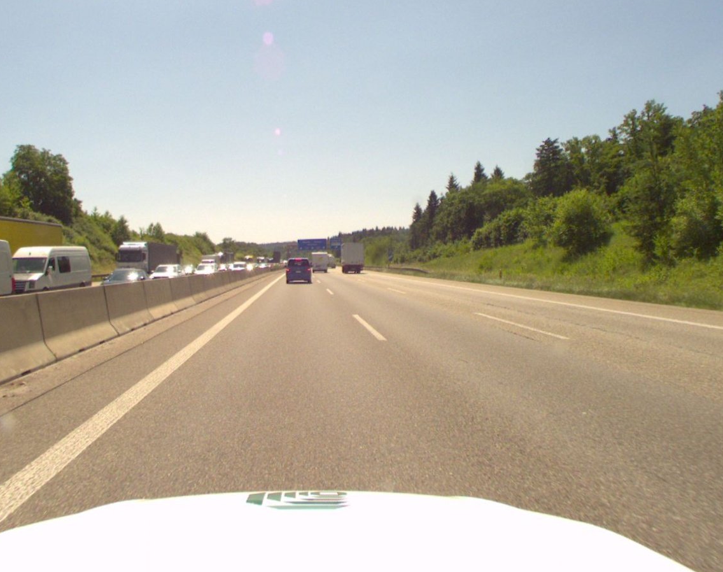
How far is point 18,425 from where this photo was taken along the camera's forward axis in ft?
18.3

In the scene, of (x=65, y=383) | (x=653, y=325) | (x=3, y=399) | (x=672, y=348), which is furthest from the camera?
(x=653, y=325)

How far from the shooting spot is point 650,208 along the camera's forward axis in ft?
106

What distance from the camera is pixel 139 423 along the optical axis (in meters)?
5.72

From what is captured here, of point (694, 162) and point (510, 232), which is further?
point (510, 232)

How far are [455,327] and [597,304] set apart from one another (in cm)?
831

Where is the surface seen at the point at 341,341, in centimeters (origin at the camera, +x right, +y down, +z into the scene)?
(-49, 103, 1198)

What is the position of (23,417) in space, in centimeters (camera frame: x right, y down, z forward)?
(-343, 131, 589)

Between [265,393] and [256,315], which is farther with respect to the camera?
[256,315]

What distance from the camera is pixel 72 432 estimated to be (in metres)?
5.41

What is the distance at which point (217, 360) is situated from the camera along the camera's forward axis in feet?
31.3

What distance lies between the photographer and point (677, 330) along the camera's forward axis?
44.4 feet

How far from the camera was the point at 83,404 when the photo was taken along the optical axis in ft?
21.2

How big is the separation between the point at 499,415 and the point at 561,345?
545 cm

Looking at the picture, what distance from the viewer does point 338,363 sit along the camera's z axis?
365 inches

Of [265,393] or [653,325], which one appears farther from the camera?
[653,325]

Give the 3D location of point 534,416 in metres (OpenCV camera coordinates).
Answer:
(1.59, 1.22, 6.22)

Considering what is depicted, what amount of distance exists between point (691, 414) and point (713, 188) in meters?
26.1

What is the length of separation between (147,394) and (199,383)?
82 centimetres

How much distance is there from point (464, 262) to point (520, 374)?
5701 cm

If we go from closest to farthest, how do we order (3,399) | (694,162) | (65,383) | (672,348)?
(3,399) < (65,383) < (672,348) < (694,162)

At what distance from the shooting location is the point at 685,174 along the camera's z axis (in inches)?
1301

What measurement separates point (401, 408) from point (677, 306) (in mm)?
16443
